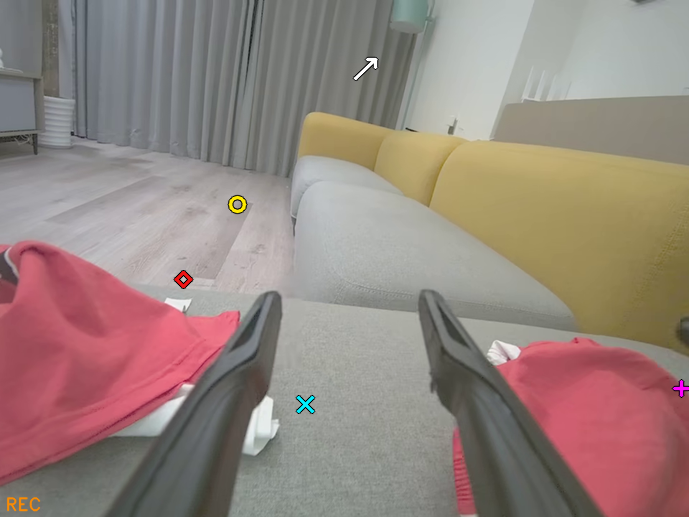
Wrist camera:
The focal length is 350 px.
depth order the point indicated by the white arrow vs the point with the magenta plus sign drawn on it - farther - The point indicated by the white arrow.
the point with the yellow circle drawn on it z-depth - 2227 millimetres.
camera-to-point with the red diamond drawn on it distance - 1168 millimetres.
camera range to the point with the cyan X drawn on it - 252 millimetres.
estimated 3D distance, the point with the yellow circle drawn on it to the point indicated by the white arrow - 2188 millimetres.
